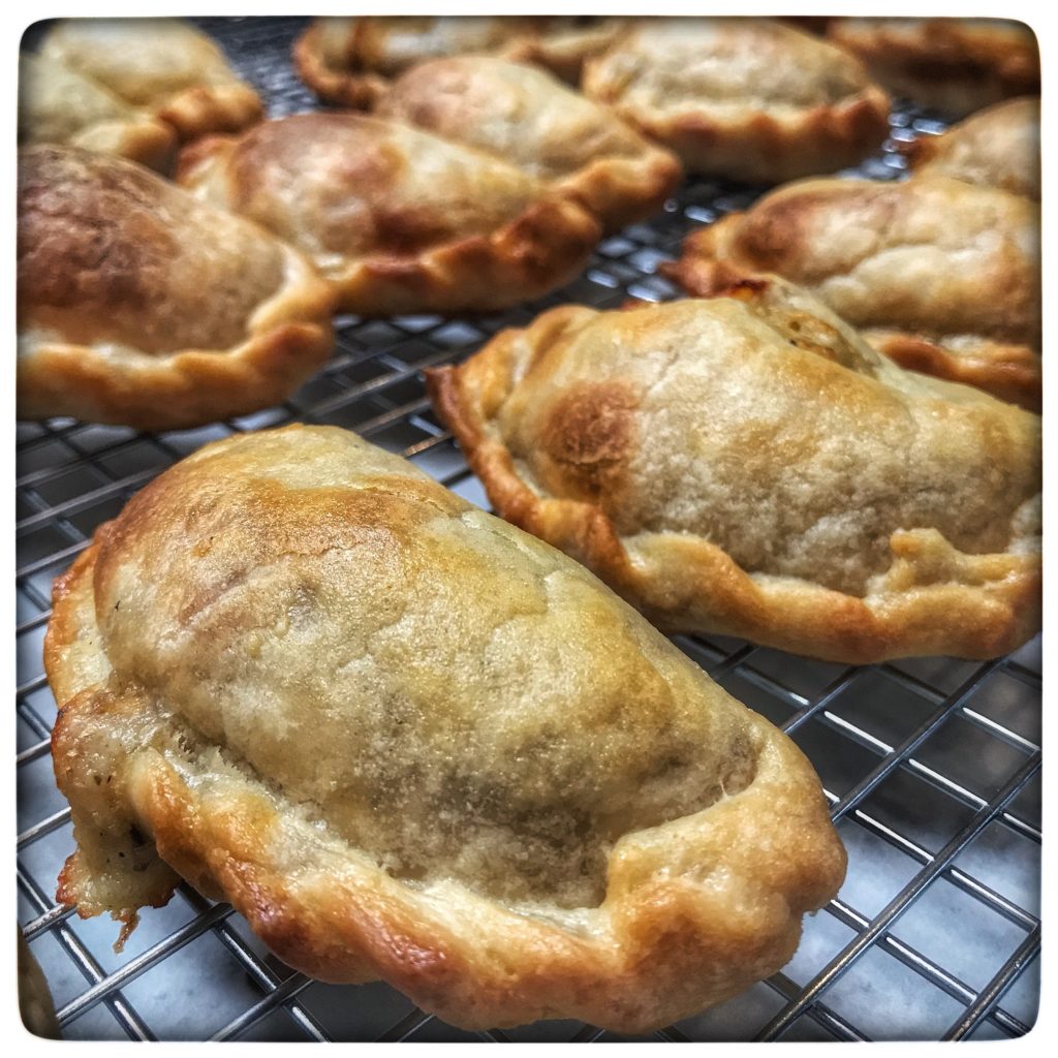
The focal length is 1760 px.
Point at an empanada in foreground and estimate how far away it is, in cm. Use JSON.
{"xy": [419, 750], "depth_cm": 23.4}
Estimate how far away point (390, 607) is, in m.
0.242
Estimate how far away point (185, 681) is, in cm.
24.4
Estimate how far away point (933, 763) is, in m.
0.284
